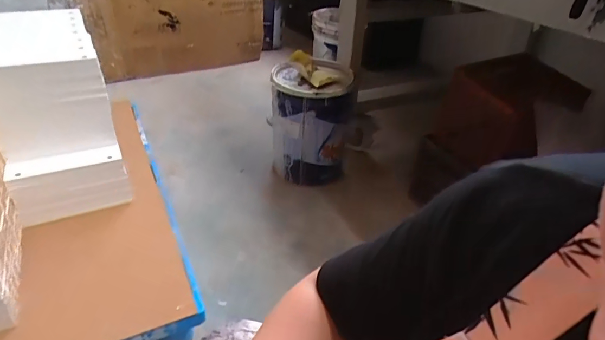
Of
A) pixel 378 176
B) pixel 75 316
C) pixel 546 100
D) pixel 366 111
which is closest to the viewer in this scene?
pixel 75 316

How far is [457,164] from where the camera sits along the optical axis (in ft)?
4.145

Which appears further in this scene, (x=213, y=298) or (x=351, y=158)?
(x=351, y=158)

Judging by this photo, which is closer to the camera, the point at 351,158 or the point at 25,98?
the point at 25,98

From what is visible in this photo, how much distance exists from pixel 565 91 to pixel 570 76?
0.042 m

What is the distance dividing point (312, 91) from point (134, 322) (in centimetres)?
82.3

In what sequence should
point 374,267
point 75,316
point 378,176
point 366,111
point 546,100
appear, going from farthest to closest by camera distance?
point 366,111
point 378,176
point 546,100
point 75,316
point 374,267

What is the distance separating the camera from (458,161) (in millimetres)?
1248

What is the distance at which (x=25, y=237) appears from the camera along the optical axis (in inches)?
39.98

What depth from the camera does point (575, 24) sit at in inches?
30.33

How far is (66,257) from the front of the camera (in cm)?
101.3

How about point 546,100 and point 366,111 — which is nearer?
point 546,100

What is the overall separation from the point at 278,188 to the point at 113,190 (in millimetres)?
572

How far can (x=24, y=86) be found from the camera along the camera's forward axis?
97.8 centimetres

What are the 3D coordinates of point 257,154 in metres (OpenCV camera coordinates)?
(-0.165, -0.057, 1.495)

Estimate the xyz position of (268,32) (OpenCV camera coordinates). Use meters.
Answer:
(-0.201, -0.804, 2.374)

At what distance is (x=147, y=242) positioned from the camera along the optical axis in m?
1.049

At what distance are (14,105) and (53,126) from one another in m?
0.095

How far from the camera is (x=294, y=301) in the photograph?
389mm

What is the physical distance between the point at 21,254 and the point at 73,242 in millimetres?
112

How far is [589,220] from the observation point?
21.5 centimetres

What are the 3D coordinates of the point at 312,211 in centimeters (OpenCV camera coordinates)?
(3.6, 15.0, 144.5)

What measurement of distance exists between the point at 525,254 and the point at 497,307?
3.5 cm
